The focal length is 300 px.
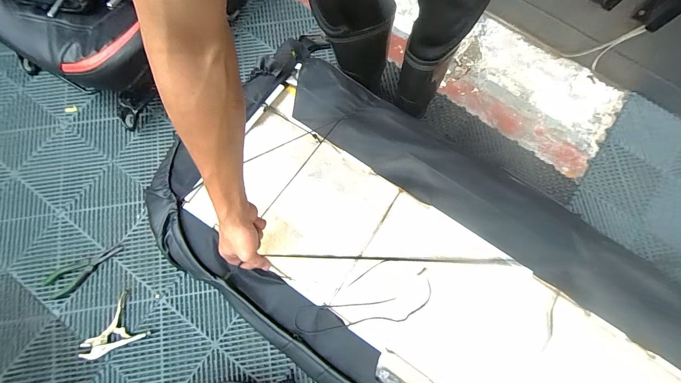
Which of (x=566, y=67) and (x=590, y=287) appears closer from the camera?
(x=590, y=287)

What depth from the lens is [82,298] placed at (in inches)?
31.10

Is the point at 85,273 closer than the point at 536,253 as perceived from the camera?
No

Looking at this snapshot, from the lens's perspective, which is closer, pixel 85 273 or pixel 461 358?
pixel 461 358

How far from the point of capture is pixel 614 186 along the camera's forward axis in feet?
2.989

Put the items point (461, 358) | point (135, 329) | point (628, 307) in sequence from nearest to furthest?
point (461, 358) < point (628, 307) < point (135, 329)

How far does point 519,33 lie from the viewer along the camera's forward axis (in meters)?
1.022

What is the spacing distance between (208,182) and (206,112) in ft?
0.357

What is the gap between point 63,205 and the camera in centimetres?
83.5

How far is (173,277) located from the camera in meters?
0.822

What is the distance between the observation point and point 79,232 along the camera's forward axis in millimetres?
824

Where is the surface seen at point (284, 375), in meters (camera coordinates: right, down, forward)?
(-0.145, 0.476, 0.771)

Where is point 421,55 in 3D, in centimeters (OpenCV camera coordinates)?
(16.2, -27.1, 59.5)

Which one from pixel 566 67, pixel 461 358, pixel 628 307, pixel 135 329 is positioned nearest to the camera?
pixel 461 358

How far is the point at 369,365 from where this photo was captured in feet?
1.814

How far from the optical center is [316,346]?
0.551 m

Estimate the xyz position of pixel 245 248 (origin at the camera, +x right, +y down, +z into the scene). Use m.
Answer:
(-0.143, 0.085, 0.449)

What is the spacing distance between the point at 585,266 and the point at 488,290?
21.9 centimetres

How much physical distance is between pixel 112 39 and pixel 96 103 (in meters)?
0.317

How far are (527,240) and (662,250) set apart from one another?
22.44 inches

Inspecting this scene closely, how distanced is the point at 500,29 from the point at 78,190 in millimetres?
1421

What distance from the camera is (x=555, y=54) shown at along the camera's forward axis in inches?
39.73

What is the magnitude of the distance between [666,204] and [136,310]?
154.9 cm
